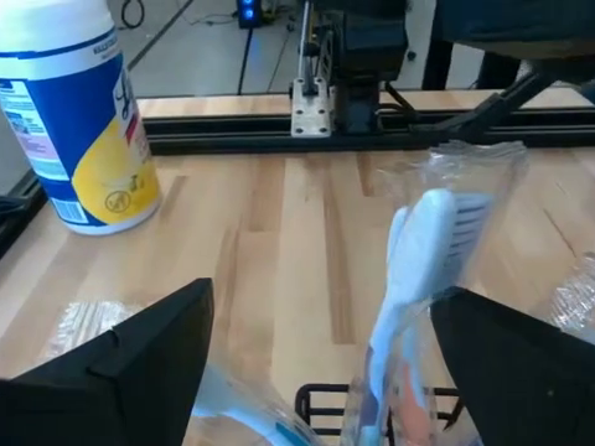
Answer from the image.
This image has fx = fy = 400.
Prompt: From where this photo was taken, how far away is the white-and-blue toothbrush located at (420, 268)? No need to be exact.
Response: 10 cm.

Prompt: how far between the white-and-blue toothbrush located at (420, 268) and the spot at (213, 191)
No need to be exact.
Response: 43 cm.

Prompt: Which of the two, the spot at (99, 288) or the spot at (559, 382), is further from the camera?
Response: The spot at (99, 288).

